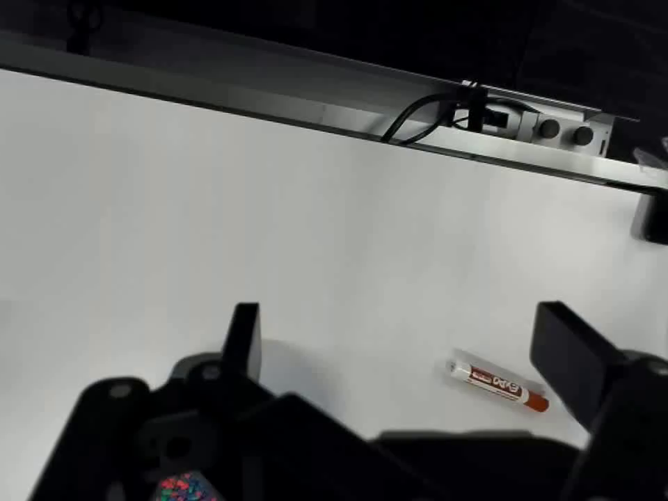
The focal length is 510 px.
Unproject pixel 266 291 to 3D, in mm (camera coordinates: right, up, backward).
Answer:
(-64, -38, -477)

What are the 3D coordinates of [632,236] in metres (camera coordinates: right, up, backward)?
(0.306, 0.015, -0.544)

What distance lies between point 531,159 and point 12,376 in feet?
1.762

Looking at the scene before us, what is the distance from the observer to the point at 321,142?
463mm

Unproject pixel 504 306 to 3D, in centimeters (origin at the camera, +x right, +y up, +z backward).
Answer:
(17.2, -5.7, -53.0)

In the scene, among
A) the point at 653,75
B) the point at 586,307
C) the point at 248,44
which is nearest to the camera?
the point at 586,307

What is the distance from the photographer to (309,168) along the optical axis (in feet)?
1.522

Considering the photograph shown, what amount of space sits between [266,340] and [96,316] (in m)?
0.157

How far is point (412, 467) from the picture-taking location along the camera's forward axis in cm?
7.9

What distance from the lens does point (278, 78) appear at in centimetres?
114.2

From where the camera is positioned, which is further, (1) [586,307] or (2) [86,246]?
(1) [586,307]

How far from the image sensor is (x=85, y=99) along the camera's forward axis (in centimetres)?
41.5

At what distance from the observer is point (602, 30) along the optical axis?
140.2cm

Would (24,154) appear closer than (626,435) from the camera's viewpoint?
No

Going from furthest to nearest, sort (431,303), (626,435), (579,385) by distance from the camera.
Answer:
1. (431,303)
2. (579,385)
3. (626,435)

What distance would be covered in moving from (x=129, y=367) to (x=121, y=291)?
0.074 m

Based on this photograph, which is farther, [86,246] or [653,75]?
[653,75]

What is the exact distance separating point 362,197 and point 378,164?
0.111ft

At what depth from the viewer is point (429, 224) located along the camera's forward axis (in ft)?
1.634

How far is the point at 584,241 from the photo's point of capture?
0.535 metres

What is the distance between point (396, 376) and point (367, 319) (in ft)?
0.228

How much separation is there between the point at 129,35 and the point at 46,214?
0.795 m

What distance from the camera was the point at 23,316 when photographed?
1.432 ft
